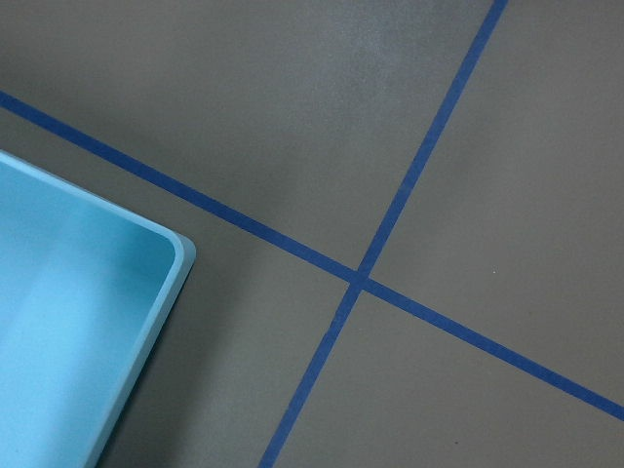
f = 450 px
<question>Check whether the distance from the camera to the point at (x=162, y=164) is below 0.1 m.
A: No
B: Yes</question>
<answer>A</answer>
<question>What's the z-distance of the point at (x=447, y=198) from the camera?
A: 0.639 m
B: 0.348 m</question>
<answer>B</answer>
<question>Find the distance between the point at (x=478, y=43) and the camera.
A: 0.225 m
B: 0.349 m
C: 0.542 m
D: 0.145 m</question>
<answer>B</answer>
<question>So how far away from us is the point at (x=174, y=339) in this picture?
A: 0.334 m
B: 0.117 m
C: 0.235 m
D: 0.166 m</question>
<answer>A</answer>
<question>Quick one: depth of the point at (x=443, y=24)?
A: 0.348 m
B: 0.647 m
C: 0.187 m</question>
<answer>A</answer>
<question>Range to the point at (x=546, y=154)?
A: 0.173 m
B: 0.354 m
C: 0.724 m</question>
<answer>B</answer>
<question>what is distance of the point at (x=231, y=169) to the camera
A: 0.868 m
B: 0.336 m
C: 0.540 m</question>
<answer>B</answer>
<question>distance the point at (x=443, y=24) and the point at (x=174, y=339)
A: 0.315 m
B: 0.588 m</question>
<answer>A</answer>
